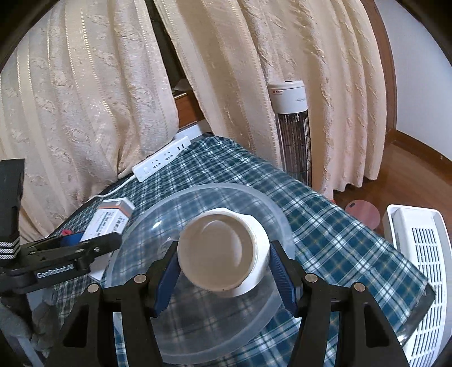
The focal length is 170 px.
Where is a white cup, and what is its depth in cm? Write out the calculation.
Pixel: (223, 251)
Edge pixels: (178, 239), (268, 265)
Apparent size = √((268 - 178)² + (265 - 239)²) = 94 px
Physical size ≈ 5.8 cm
Distance = focal length · physical size / apparent size = 170 · 5.8 / 94 = 10.5 cm
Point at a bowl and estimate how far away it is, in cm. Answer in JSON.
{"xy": [278, 217], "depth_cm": 16.5}
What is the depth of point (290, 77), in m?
0.547
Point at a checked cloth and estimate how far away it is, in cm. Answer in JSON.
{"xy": [325, 240], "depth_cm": 15.9}
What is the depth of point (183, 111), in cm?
50.4
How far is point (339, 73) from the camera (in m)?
0.529
